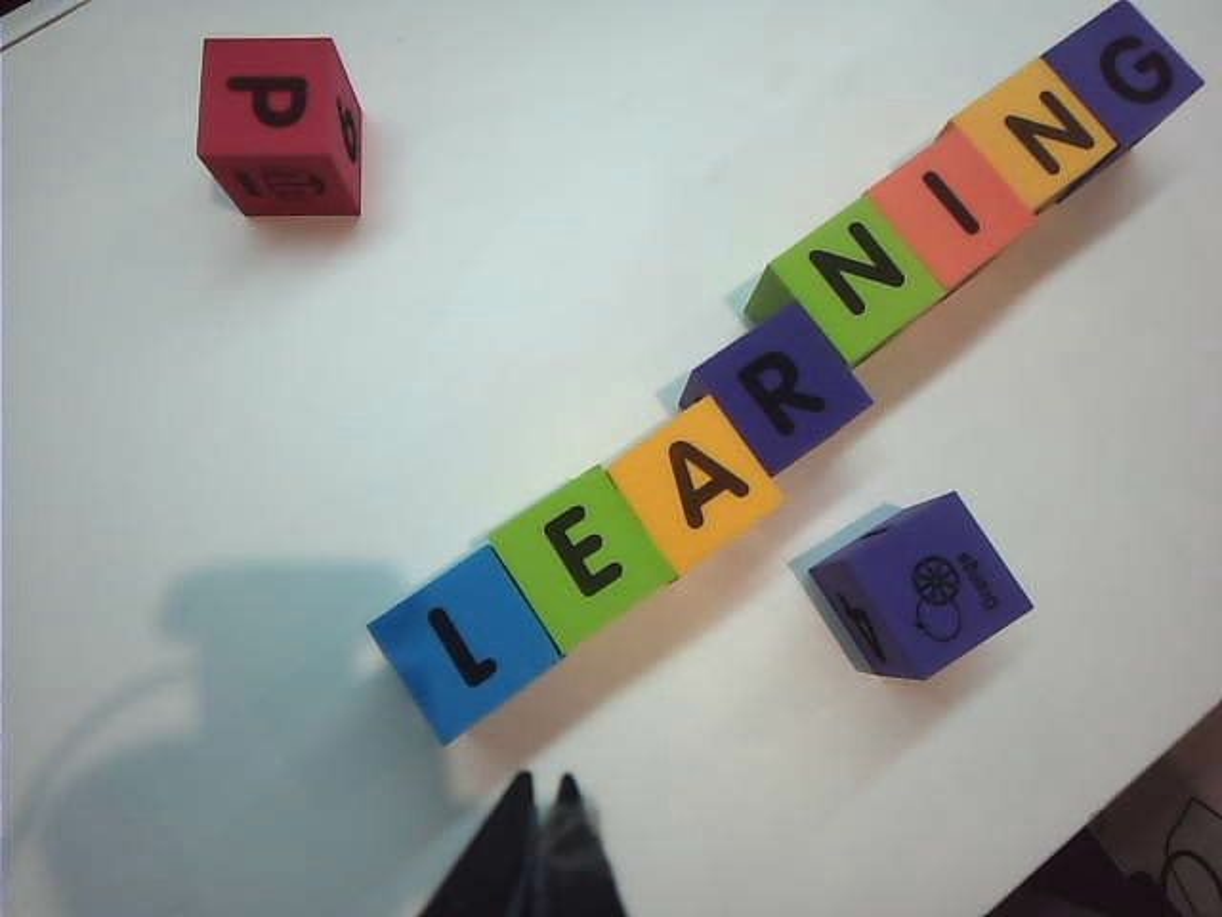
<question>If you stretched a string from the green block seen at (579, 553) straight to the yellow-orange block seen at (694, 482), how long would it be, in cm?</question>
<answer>4.9 centimetres</answer>
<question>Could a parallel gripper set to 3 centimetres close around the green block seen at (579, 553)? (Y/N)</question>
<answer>N</answer>
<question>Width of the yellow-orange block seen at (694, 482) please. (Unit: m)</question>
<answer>0.047 metres</answer>
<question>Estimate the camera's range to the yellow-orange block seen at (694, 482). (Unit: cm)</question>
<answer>31.4 centimetres</answer>
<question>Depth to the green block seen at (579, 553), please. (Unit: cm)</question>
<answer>30.5 centimetres</answer>
